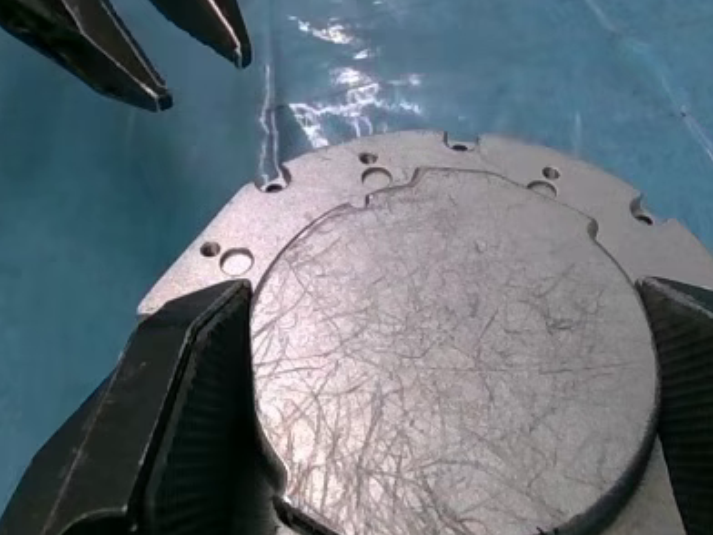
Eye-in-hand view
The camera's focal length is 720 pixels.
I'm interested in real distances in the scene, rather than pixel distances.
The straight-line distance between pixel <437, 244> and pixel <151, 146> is 5.3 inches.
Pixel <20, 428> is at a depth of 6.3 inches.
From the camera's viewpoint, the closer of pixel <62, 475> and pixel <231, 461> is pixel <62, 475>.
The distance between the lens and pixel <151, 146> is 8.3 inches.
